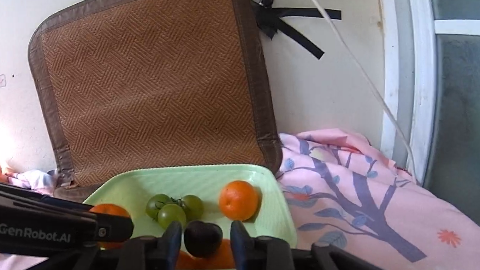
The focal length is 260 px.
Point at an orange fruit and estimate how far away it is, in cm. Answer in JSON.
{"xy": [238, 200], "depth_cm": 24.9}
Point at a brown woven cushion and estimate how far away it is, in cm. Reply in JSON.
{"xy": [148, 74], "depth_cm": 38.0}
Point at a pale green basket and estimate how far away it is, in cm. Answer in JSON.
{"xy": [129, 190], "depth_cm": 28.5}
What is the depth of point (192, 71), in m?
0.379
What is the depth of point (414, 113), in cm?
36.7
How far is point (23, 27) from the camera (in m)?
0.348
